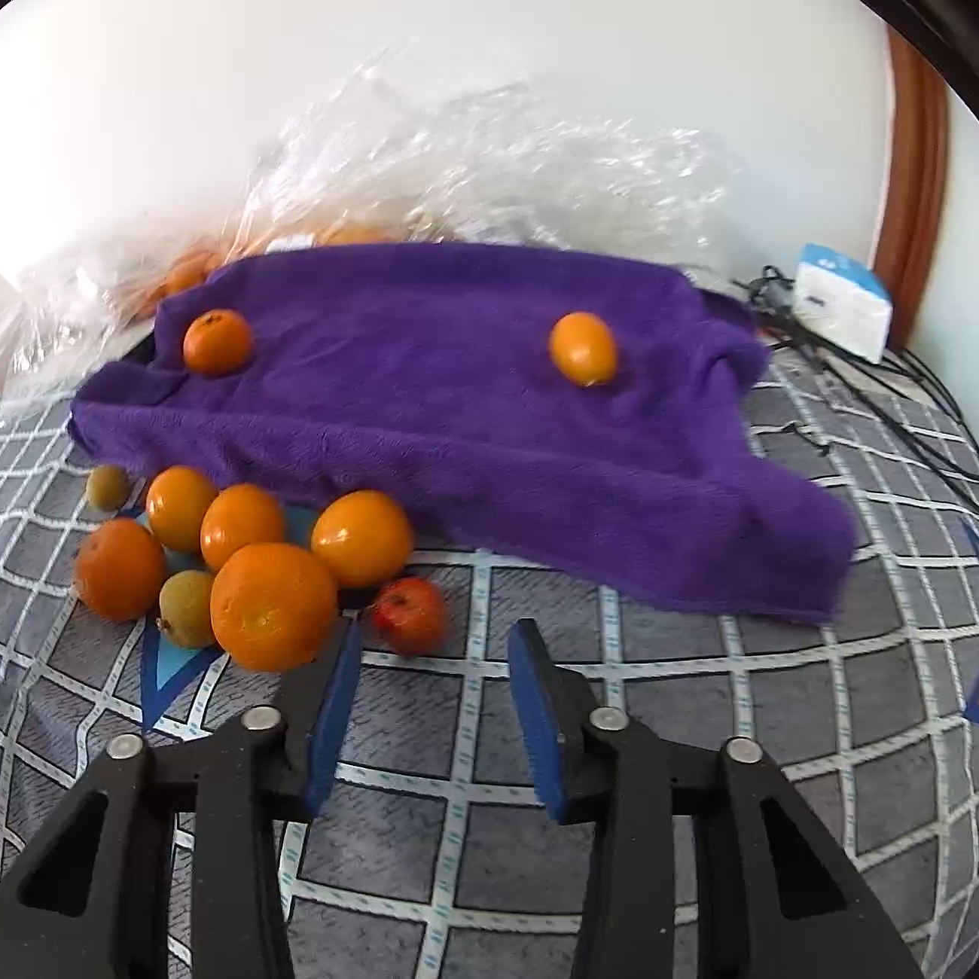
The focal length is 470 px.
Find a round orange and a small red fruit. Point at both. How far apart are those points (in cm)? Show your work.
Round orange: at (272, 593), depth ~ 12.2 cm
Small red fruit: at (407, 610), depth ~ 13.0 cm
Offset across the image ~ 3.7 cm
Depth offset = 13.0 - 12.2 = 0.8 cm
Total distance = sqrt(offset across the image**2 + depth offset**2) = sqrt(3.7**2 + 0.8**2) = 3.8 cm
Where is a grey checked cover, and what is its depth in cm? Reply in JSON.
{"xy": [431, 864], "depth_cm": 9.4}
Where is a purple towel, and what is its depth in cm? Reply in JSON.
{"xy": [402, 372], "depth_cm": 22.7}
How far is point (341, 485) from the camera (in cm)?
16.0
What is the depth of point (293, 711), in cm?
7.8
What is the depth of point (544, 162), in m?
0.28
